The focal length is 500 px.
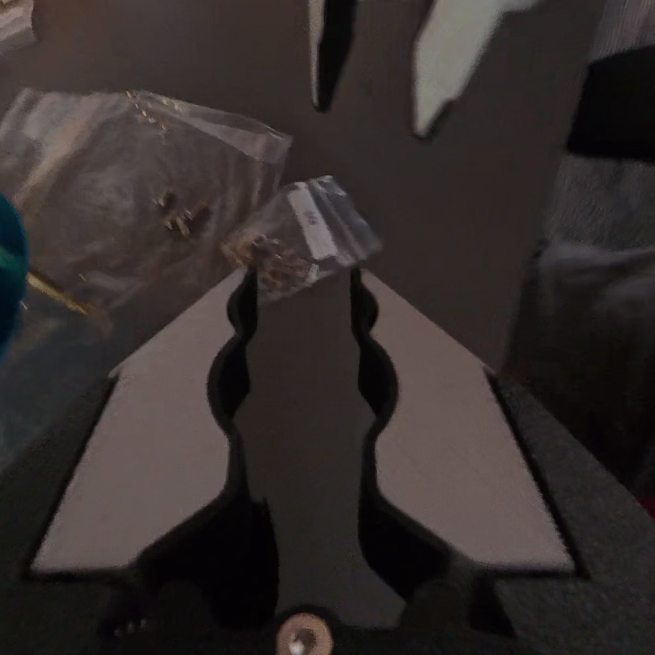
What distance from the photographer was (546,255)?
363 millimetres

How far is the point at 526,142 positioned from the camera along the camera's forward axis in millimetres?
205

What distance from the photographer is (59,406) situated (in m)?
0.20

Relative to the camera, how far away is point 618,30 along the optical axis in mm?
1159

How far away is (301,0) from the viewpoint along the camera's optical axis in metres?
0.26

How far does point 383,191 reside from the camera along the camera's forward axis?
209 millimetres

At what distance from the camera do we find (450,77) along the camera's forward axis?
0.15m

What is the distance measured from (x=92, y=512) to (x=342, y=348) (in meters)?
0.12

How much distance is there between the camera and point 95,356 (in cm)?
20.3

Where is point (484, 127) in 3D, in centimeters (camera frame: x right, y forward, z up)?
(6.6, 21.1, 8.5)

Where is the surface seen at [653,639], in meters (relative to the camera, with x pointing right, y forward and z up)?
(0.036, 0.058, -0.035)

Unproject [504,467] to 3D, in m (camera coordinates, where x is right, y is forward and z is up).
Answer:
(0.027, 0.077, -0.021)

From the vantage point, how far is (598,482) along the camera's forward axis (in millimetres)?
75
